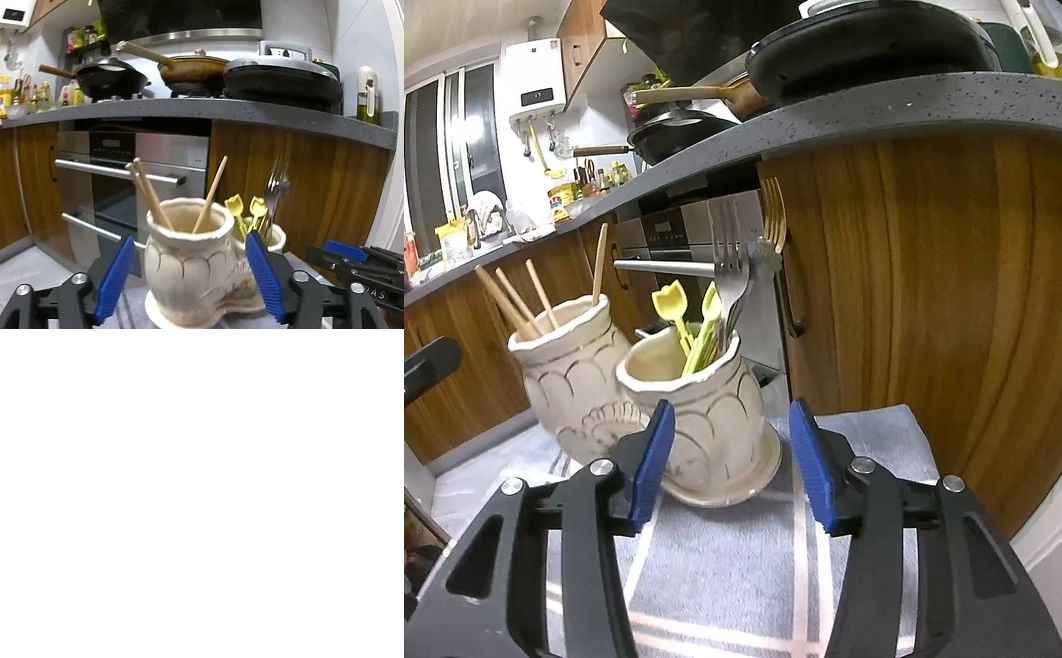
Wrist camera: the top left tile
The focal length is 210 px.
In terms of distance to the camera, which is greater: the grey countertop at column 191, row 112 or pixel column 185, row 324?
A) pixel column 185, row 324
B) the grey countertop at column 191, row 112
B)
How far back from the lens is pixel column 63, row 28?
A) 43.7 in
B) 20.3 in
A)
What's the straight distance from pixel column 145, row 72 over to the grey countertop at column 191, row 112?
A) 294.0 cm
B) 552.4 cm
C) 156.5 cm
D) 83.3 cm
D)
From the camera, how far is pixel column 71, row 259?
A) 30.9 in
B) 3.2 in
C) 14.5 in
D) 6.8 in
A)
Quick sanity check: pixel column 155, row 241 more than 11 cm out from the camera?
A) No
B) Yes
B)
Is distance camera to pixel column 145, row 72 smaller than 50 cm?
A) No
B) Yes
A)
